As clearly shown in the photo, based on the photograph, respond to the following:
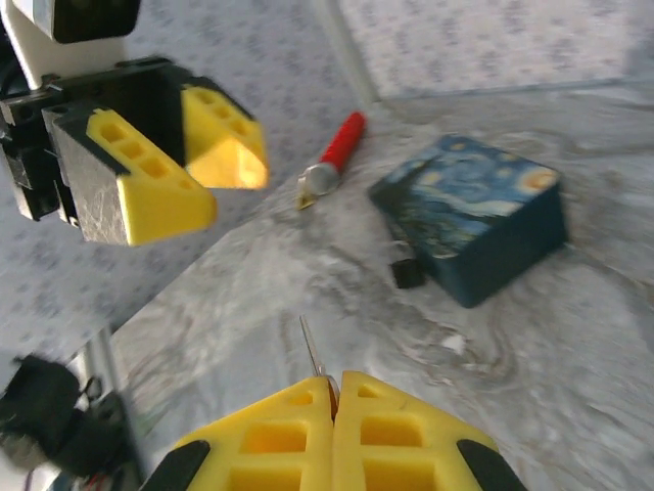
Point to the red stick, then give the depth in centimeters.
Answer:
[342,143], 71.8 centimeters

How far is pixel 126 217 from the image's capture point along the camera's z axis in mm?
133

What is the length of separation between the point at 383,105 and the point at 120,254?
1.935ft

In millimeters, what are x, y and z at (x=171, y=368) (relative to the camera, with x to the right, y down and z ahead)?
(-212, 166, 532)

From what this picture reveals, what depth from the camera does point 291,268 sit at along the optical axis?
1.853ft

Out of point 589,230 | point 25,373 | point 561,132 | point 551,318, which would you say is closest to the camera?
point 551,318

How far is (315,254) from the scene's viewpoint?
56.1 cm

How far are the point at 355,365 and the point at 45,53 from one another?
0.333m

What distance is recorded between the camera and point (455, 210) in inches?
14.41

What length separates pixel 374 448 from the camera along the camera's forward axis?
6.2 centimetres

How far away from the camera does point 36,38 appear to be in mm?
145

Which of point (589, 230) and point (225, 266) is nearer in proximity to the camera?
point (589, 230)

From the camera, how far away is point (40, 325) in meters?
0.659

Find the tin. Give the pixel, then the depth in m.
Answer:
[465, 210], 0.359 m

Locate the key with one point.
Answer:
(310, 348)

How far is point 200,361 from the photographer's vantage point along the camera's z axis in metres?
0.512

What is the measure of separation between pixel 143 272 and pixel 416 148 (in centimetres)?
53.1

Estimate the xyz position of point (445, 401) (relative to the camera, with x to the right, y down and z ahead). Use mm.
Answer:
(93, 126, 320)

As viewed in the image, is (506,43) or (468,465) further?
(506,43)

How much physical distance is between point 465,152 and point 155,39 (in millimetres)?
550
